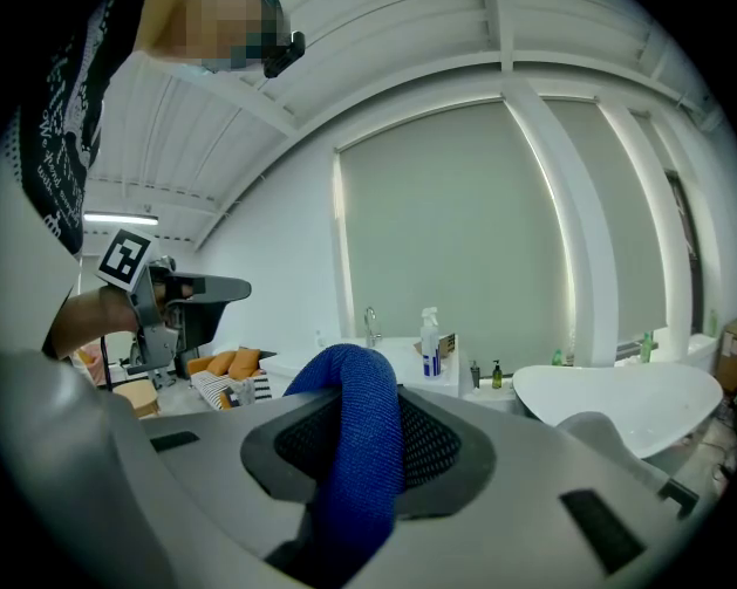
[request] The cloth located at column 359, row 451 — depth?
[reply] about 6.5 cm
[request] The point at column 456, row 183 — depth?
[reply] about 103.4 cm
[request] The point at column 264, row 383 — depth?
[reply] about 115.3 cm
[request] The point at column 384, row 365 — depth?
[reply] about 10.0 cm
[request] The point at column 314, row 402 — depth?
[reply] about 7.5 cm
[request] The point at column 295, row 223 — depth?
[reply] about 154.1 cm
